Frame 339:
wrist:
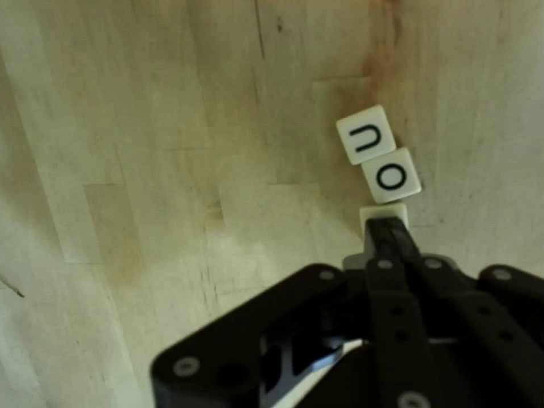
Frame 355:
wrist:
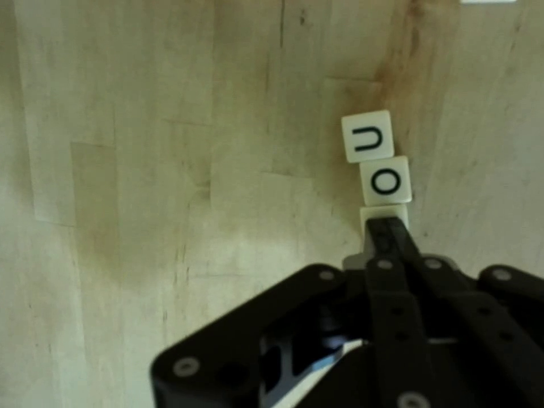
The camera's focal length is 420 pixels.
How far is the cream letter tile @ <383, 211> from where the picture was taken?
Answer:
~163 millimetres
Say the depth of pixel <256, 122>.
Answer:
~175 millimetres
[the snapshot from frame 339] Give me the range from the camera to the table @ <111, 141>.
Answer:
~196 millimetres
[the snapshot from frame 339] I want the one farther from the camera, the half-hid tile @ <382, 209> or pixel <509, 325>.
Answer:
The half-hid tile @ <382, 209>
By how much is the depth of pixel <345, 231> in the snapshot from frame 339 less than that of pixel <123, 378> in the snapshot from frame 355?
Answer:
55 millimetres
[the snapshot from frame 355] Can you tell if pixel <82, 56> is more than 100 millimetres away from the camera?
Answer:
Yes
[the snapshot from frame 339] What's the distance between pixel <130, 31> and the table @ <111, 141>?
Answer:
~49 millimetres
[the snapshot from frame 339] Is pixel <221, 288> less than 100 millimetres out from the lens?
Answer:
No
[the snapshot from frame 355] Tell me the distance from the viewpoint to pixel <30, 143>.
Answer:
~209 millimetres
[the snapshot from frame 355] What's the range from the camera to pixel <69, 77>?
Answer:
~194 millimetres
